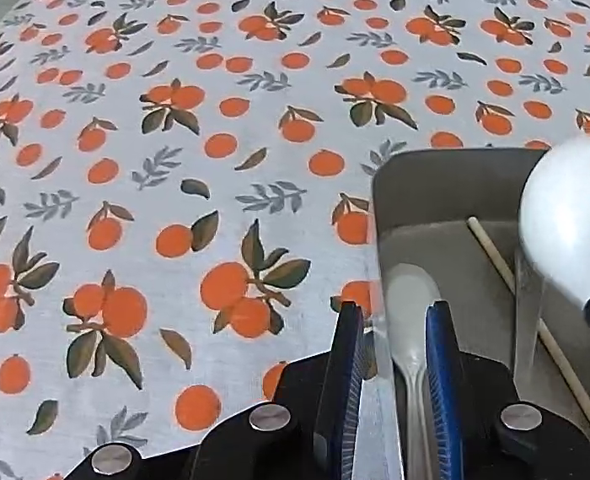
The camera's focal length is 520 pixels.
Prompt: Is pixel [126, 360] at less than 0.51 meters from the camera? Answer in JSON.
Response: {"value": true}

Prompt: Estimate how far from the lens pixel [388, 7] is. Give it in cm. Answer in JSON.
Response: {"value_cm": 41.6}

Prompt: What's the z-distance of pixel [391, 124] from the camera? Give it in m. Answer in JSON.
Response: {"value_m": 0.321}

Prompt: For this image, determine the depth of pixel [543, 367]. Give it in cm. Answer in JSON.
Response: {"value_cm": 21.5}

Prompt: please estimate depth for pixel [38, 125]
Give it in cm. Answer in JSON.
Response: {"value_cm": 34.1}

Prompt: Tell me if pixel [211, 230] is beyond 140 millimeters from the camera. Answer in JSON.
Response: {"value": true}

